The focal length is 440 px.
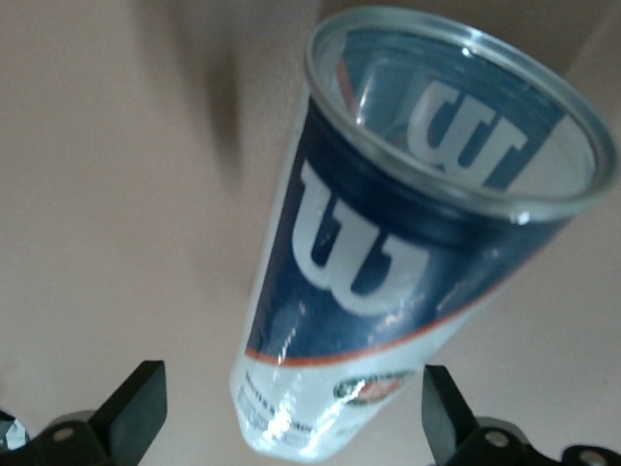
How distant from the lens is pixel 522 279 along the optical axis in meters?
0.203

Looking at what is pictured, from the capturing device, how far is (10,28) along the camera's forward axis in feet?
0.503

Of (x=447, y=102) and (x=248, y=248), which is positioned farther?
(x=248, y=248)

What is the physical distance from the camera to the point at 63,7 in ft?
0.472

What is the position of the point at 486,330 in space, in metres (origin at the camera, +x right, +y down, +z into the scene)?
(0.097, 0.054, 0.238)

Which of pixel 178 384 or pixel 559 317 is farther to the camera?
pixel 178 384

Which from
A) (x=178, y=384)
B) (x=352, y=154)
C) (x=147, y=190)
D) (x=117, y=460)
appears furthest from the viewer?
(x=178, y=384)

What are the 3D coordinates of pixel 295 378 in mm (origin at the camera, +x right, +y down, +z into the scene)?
(-5, 50, 149)

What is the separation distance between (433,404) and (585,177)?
0.082 metres

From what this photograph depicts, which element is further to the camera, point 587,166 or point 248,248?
point 248,248

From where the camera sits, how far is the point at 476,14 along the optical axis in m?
0.124

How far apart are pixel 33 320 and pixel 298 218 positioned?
0.990 feet

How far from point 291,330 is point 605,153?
0.355ft

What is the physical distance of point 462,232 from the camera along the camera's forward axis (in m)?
0.084

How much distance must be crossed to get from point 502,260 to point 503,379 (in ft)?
0.703

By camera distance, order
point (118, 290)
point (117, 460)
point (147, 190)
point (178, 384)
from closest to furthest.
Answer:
point (117, 460) < point (147, 190) < point (118, 290) < point (178, 384)

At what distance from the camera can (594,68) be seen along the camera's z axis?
0.128m

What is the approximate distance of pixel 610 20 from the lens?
118 millimetres

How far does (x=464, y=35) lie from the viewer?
121 mm

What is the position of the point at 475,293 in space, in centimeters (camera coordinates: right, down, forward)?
(3.9, 1.4, 10.3)

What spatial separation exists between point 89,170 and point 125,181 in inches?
0.65

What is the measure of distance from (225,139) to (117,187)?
0.216ft

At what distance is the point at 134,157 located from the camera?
0.188 m
